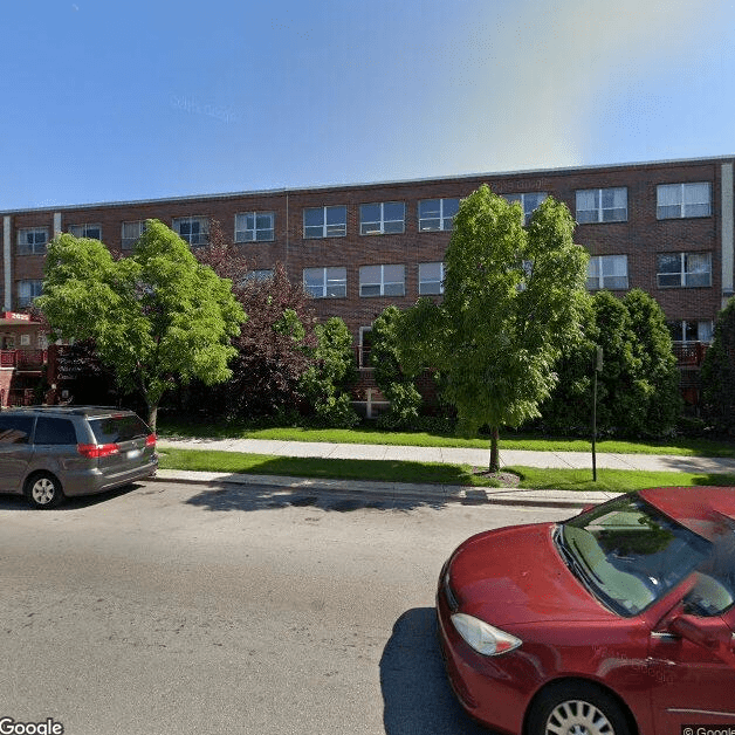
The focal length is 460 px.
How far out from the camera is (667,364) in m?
14.3

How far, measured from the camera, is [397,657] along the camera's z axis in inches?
135

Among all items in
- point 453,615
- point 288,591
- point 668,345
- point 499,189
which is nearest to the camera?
point 453,615

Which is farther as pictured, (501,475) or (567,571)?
(501,475)

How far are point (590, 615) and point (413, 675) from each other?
4.54 ft

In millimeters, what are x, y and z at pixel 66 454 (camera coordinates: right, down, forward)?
(-4749, 1370, 7166)

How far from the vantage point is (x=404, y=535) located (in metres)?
6.21

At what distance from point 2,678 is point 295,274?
21890 millimetres

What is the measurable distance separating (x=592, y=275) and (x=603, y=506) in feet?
66.1

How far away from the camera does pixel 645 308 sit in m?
14.6

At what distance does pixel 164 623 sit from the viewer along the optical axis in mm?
3826

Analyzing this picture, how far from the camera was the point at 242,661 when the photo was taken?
3326 mm

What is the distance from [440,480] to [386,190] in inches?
712

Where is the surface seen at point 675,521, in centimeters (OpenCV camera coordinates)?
(210, 105, 313)

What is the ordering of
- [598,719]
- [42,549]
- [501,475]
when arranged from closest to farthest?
[598,719], [42,549], [501,475]

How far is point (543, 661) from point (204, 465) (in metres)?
8.89

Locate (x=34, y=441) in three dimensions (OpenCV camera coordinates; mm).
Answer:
(-5406, 1202, 7381)

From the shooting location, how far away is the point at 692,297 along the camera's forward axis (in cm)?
2061

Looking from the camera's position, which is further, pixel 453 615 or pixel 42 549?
pixel 42 549

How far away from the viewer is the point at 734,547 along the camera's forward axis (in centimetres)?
269

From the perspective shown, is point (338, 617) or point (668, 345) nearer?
point (338, 617)

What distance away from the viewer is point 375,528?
650 centimetres

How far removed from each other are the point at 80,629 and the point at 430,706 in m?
2.86
